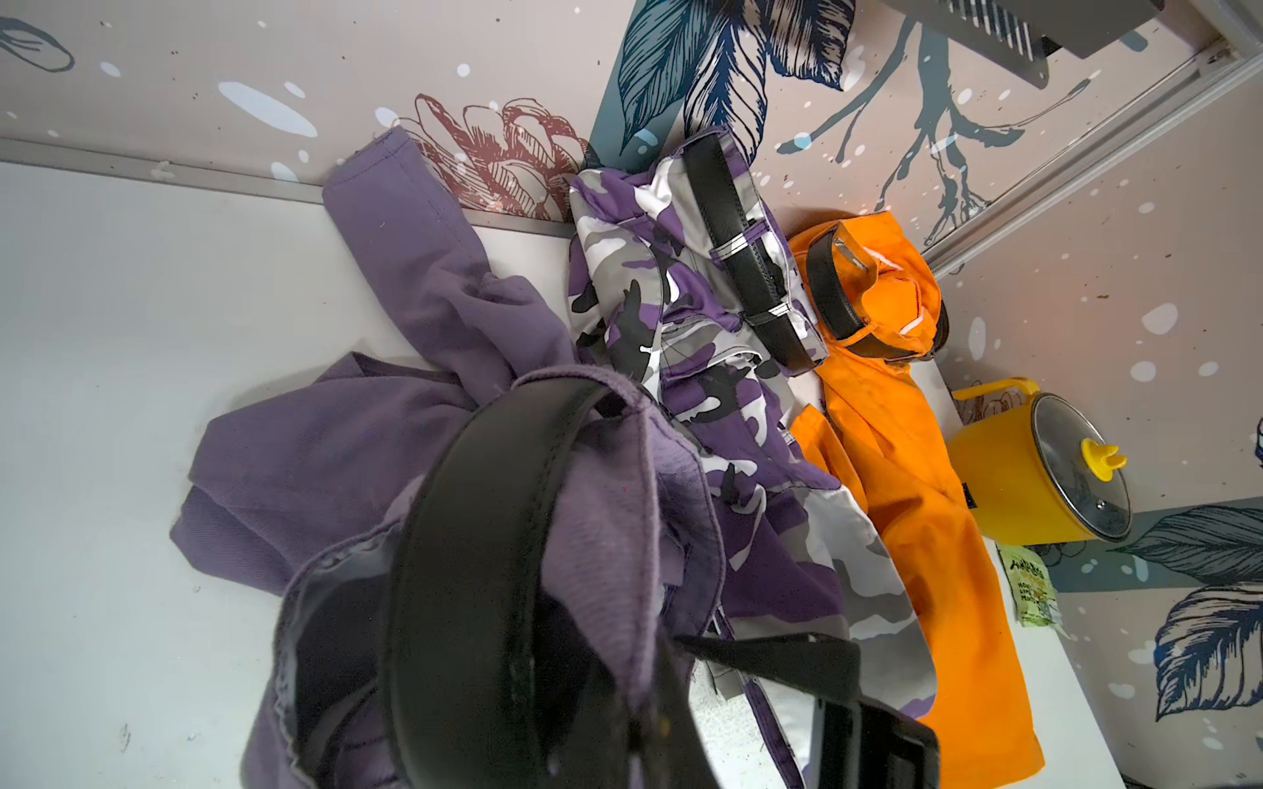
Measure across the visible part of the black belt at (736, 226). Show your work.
True size ≈ 23.0 cm
Endpoints: (706, 135), (781, 364)
Size in pixels = √((781 - 706)² + (364 - 135)²) = 241 px
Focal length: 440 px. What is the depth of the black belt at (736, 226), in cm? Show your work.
Distance = focal length × true size / size in pixels = 440 × 23.0 / 241 = 42.0 cm
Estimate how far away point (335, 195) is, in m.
0.419
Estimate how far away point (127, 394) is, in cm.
30.7
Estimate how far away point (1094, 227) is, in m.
0.603
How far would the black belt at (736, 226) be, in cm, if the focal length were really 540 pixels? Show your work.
Distance = focal length × true size / size in pixels = 540 × 23.0 / 241 = 51.5 cm
